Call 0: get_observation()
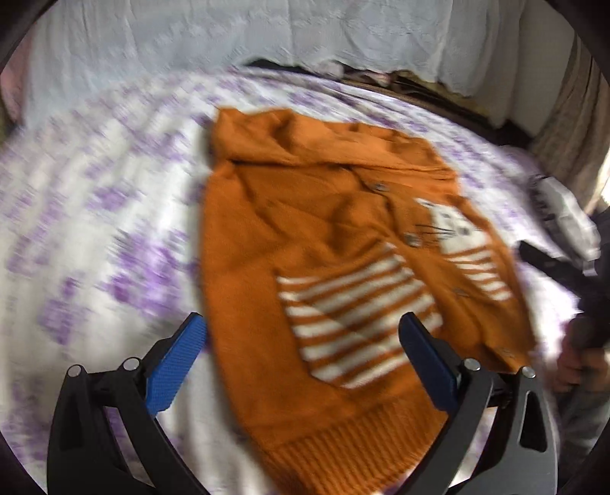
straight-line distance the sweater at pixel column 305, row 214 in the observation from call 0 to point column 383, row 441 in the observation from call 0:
15.2 cm
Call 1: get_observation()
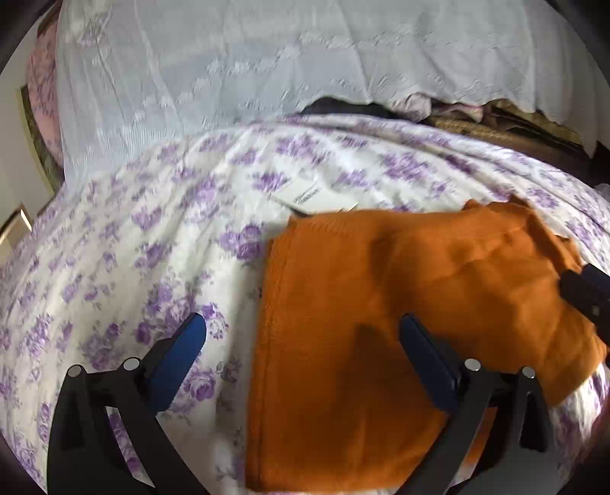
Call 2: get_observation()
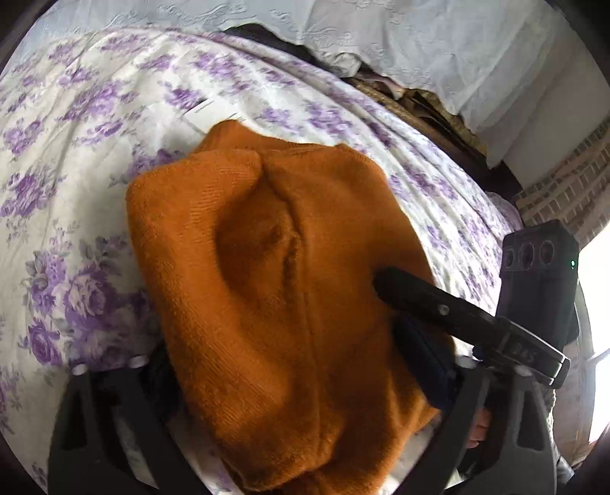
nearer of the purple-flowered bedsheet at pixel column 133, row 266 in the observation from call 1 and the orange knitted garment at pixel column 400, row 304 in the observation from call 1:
the orange knitted garment
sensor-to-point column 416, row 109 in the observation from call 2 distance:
49.8 cm
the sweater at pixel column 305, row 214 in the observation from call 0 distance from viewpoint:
16.7 cm
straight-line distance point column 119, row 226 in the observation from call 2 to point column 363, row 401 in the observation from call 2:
13.3 cm
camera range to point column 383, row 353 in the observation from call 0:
10.8 cm
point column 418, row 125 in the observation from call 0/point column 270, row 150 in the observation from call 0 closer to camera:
point column 270, row 150 in the observation from call 0
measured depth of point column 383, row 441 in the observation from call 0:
8.0 cm
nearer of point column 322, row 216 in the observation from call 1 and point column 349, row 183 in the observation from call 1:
point column 322, row 216 in the observation from call 1
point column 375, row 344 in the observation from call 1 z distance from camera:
11.1 cm
